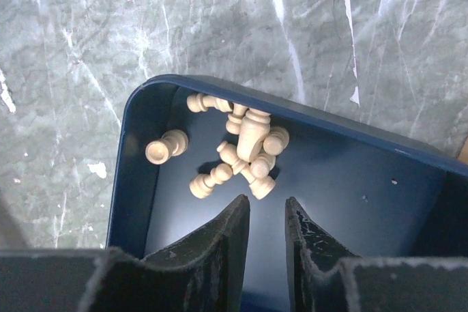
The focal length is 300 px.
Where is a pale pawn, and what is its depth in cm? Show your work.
Position in the image: (202, 184)
Endpoints: (192, 193), (229, 165)
Size in the image = sqrt((229 - 192)^2 + (193 - 165)^2) = 46 px
Actual size: about 3.0 cm
Distance = focal length * actual size / size in the image = 300 * 3.0 / 46 = 19.6 cm
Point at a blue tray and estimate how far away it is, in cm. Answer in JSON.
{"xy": [401, 201], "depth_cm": 19.6}
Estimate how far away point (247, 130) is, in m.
0.162
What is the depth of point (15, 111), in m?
0.196
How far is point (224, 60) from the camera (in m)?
0.179
